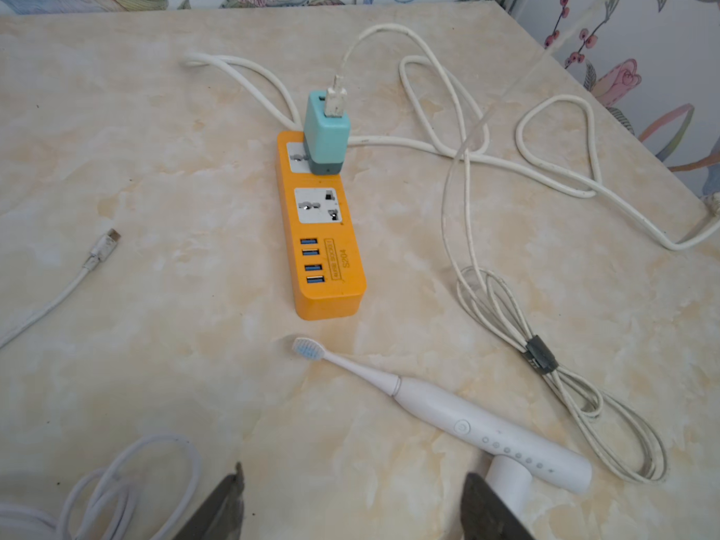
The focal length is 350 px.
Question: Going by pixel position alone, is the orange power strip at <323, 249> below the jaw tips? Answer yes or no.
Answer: No.

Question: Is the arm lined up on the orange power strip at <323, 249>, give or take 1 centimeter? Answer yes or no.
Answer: No.

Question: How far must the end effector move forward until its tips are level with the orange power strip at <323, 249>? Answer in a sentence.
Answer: The fingertips would draw even with the orange power strip at <323, 249> after a forward move of 7.2 inches.

